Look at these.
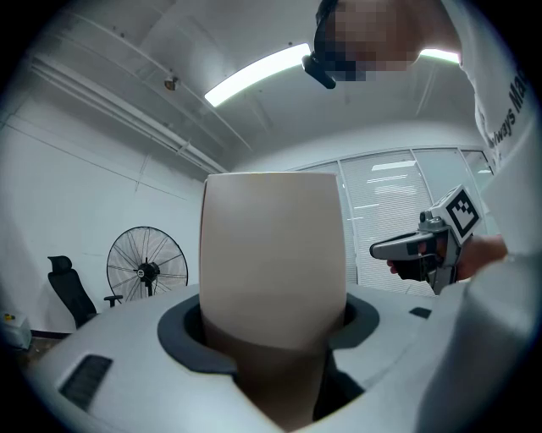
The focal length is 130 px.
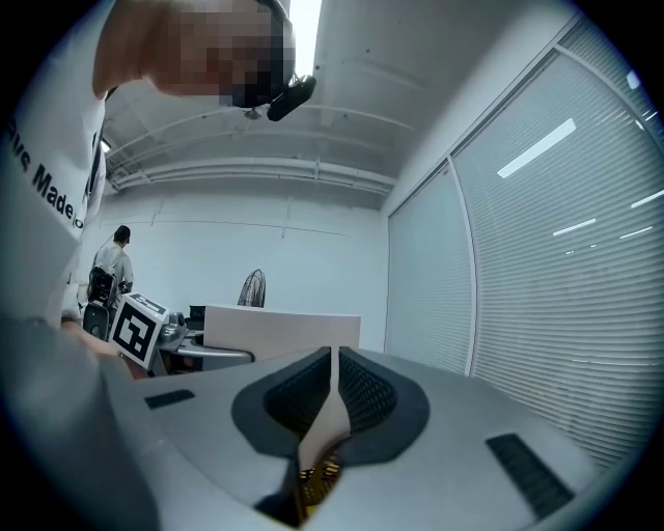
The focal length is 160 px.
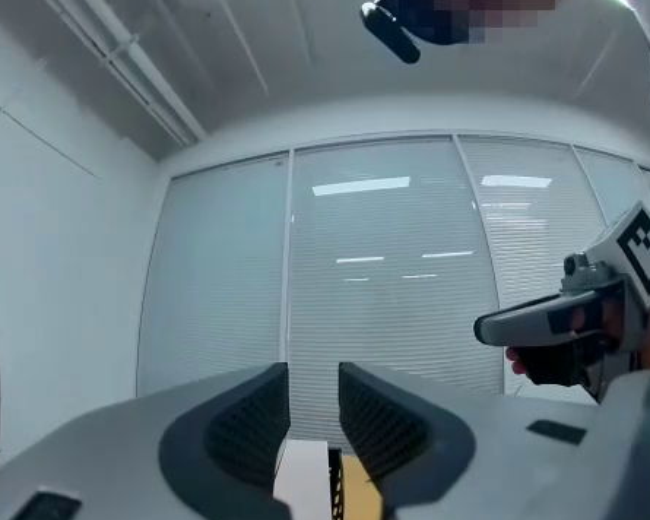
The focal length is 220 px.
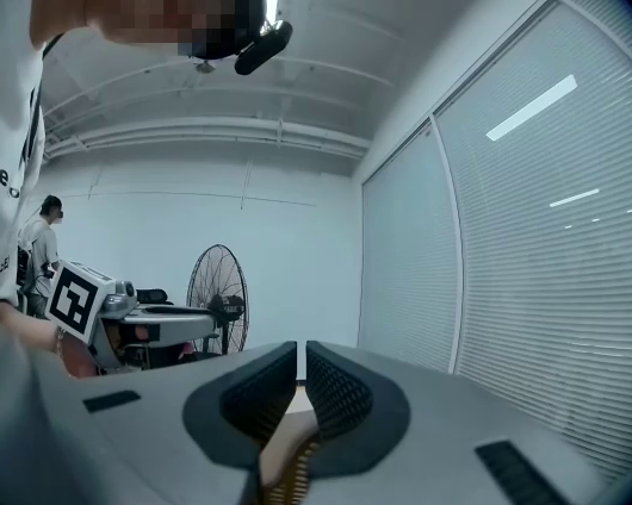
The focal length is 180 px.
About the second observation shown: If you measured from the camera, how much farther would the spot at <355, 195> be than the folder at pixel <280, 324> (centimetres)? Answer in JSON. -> {"estimate_cm": 234}
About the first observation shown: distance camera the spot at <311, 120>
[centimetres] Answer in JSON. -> {"estimate_cm": 211}
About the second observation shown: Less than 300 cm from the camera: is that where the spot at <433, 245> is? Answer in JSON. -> {"estimate": true}
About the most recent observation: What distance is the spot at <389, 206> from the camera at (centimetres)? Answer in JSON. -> {"estimate_cm": 162}
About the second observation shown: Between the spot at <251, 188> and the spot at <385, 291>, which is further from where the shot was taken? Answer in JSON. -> {"estimate": "spot at <251, 188>"}
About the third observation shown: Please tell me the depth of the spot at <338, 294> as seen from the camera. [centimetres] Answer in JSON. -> {"estimate_cm": 119}
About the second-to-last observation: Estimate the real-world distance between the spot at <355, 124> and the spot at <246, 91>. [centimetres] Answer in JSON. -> {"estimate_cm": 141}
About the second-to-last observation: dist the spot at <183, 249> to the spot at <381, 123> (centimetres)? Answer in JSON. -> {"estimate_cm": 178}
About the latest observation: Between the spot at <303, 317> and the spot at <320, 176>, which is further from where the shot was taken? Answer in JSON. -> {"estimate": "spot at <320, 176>"}
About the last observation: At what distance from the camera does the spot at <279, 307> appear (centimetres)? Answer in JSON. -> {"estimate_cm": 200}
